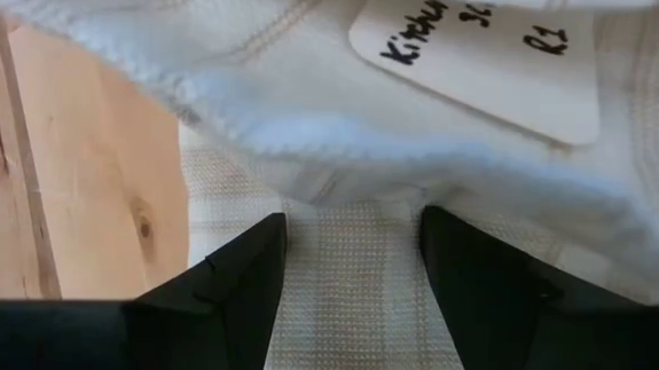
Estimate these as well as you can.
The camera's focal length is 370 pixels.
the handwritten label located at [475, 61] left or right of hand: Right
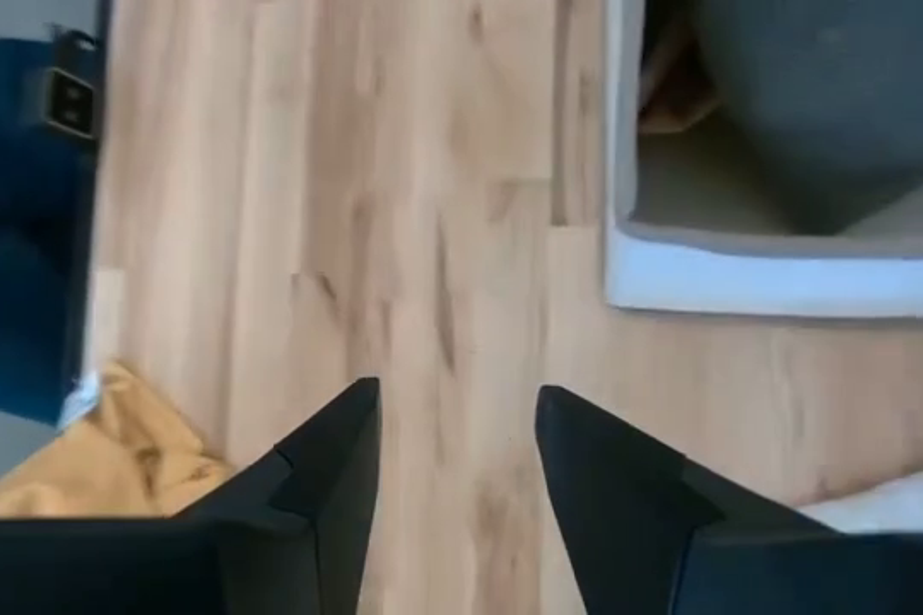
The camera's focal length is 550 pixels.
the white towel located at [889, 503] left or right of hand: Right
